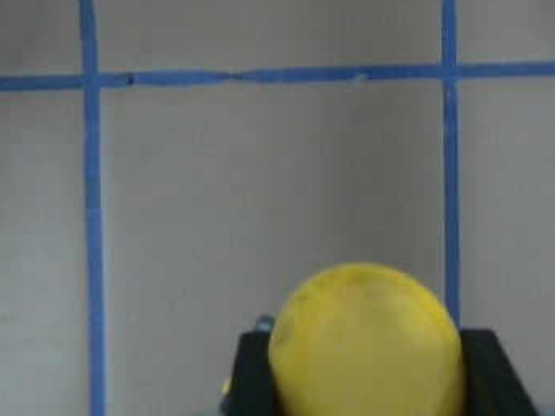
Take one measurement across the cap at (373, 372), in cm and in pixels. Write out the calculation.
Physical span ≈ 3.6 cm
Edge pixels: (275, 384), (461, 363)
Apparent span = sqrt((461 - 275)^2 + (384 - 363)^2) = 187 px
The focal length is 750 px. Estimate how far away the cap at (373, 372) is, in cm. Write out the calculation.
Distance from the camera = focal length * physical span / apparent span = 750 * 3.6 / 187 = 14.4 cm
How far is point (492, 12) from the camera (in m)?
0.51
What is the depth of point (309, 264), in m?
0.51
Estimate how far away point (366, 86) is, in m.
0.51
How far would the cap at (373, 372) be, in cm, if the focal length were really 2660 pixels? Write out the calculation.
Distance from the camera = focal length * physical span / apparent span = 2660 * 3.6 / 187 = 51.2 cm
